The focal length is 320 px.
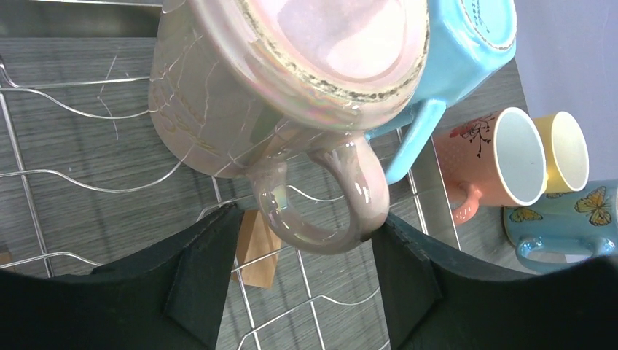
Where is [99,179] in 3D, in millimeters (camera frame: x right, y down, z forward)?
(-129, 2, 192)

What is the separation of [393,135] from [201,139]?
0.24 meters

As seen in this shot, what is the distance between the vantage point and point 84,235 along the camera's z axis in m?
0.18

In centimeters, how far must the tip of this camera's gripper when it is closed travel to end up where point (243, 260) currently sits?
8.2

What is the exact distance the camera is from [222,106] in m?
0.10

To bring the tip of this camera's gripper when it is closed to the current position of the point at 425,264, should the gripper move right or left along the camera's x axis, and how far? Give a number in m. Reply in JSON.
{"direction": "right", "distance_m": 0.033}

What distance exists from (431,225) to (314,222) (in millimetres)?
98

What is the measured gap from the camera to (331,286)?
0.27 m

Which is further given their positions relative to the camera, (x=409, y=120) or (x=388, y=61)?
(x=409, y=120)

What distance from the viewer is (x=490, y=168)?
242 mm

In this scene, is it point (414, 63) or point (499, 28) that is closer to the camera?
point (414, 63)

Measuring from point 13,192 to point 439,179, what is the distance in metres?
0.28

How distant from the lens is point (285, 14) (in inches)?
3.30

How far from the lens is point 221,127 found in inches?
4.25

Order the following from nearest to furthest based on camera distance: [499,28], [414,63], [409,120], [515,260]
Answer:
[414,63], [499,28], [409,120], [515,260]

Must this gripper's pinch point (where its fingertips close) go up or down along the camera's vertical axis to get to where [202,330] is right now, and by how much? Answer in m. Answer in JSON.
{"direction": "down", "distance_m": 0.025}

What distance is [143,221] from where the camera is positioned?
202mm

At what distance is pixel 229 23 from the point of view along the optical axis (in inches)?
3.12

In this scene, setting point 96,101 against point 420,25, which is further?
point 96,101

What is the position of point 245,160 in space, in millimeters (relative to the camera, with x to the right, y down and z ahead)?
(-24, -7, 122)

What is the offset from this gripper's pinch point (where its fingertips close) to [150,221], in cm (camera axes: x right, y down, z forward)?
(-10.1, 1.1, 5.5)

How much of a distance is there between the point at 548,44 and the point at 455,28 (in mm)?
493

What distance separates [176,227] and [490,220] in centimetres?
37.4

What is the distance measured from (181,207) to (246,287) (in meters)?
0.07

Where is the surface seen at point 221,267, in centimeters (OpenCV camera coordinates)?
(-2.9, 3.0, 10.4)

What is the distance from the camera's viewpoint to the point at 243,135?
10.5 centimetres

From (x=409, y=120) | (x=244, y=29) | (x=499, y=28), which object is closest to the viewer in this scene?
(x=244, y=29)
